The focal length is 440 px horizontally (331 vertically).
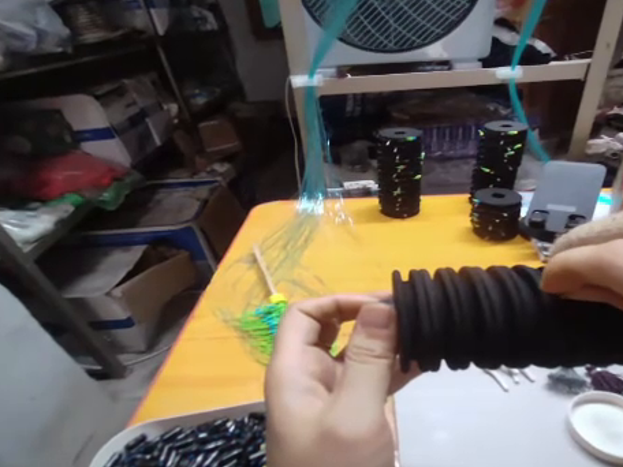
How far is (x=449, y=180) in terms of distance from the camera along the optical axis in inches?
33.31

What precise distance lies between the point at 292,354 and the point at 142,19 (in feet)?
5.83

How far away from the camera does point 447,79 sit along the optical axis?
601 mm

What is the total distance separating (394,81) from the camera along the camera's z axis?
1.974 ft

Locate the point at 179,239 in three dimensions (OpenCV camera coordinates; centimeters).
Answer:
(-36.1, 1.8, 128.2)

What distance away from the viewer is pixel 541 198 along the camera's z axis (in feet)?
1.53

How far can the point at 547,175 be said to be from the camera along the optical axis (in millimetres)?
472

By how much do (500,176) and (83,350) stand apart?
3.620 feet

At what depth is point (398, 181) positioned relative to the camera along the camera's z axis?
1.822 feet

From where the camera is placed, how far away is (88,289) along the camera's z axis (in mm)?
1133

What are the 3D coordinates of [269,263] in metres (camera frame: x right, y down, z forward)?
(-0.047, 0.046, 0.531)

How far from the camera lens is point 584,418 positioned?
10.58 inches

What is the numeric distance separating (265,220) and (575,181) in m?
0.40

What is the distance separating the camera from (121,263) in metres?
1.24

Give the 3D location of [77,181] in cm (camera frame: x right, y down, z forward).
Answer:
(-53.3, -16.2, 108.2)
